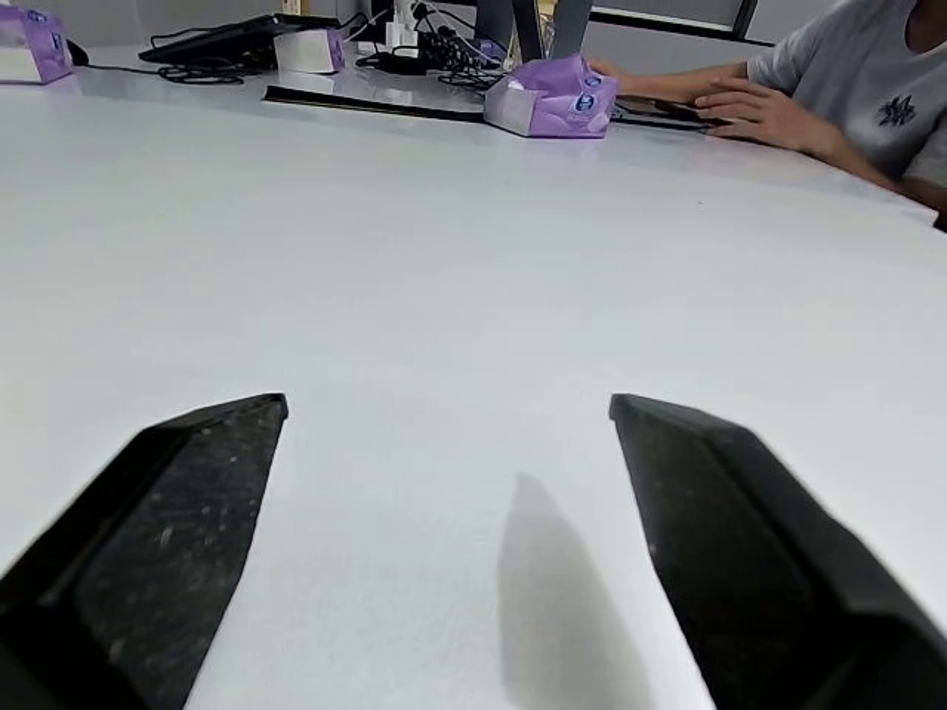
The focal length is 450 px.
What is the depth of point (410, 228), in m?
0.226
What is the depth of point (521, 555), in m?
0.095
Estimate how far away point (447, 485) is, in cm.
10.7
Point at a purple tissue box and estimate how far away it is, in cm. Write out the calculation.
Location: (551, 96)
Endpoints: (487, 96), (614, 96)
Apparent size = 614 - 487 = 127 px
Physical size ≈ 13.5 cm
Distance = focal length * physical size / apparent size = 450 * 13.5 / 127 = 47.8 cm
